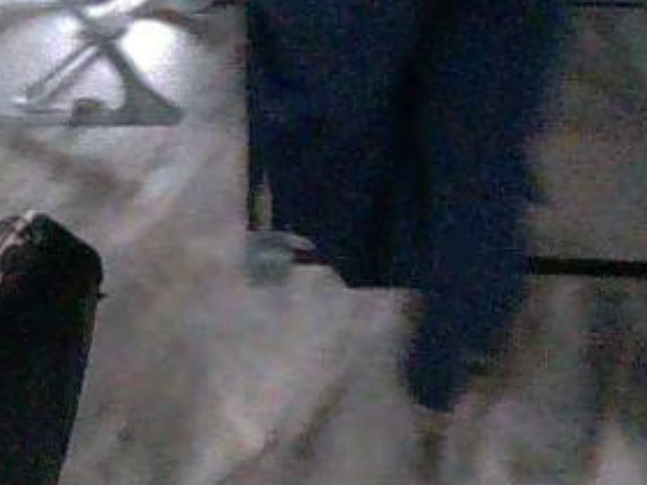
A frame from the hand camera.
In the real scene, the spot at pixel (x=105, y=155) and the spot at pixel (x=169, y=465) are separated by 49.7 cm, point to point.
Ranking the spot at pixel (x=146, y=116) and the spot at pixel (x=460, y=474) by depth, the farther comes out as the spot at pixel (x=146, y=116).
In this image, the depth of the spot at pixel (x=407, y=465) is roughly 85.9 cm.
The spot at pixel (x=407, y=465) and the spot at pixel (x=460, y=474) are 4.9 cm apart.
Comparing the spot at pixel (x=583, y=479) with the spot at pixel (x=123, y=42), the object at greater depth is the spot at pixel (x=123, y=42).
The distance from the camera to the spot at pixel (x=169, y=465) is 87.7 cm.
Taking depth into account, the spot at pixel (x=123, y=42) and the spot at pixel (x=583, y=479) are 94.6 cm apart.
